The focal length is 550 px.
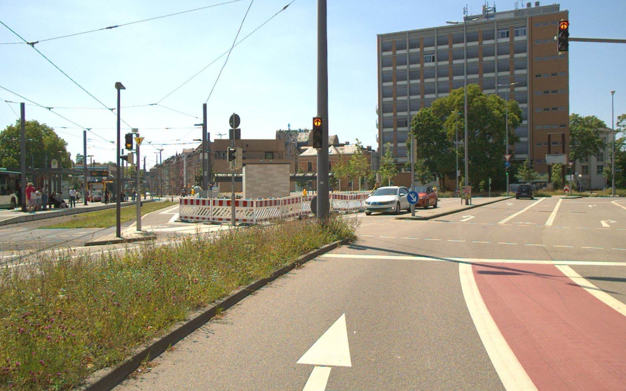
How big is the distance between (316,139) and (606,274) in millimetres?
7763

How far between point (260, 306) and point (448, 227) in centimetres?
1417

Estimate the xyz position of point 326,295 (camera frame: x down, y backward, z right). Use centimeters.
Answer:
(134, -775, 19)

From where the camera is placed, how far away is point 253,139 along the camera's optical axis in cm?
7087

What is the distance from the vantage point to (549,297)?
782 centimetres

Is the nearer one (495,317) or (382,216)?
(495,317)

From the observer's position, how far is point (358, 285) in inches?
337

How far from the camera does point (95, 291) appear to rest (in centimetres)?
597

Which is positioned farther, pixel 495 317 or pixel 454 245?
pixel 454 245

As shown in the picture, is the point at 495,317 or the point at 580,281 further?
the point at 580,281

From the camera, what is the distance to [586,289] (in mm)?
8501

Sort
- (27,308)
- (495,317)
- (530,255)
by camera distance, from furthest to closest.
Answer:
(530,255), (495,317), (27,308)

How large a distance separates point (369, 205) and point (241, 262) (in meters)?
21.2

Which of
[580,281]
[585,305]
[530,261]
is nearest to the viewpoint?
[585,305]

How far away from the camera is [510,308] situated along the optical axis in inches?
280

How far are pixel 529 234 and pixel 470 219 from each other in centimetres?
700

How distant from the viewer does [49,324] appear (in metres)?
4.29

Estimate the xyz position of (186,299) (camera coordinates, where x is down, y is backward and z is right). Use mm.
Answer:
(1127, -6239, -1429)

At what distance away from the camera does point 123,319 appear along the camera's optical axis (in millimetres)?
5563

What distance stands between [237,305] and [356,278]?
284 cm

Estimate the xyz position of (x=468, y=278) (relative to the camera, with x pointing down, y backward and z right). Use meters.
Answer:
(1.35, -9.40, 2.66)

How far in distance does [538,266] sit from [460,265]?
1.50m

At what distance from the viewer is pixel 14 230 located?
23.1 metres
